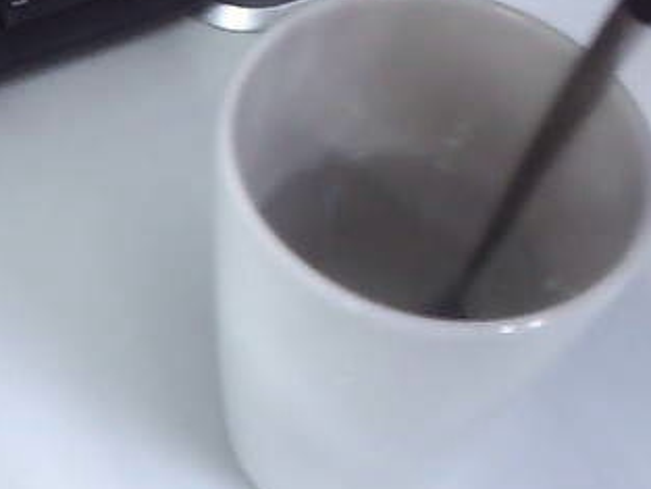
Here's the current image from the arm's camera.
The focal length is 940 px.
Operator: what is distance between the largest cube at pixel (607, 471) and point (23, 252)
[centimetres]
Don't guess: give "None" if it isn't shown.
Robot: None
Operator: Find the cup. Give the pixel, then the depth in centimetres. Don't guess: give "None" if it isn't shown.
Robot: (427, 344), 15.5cm
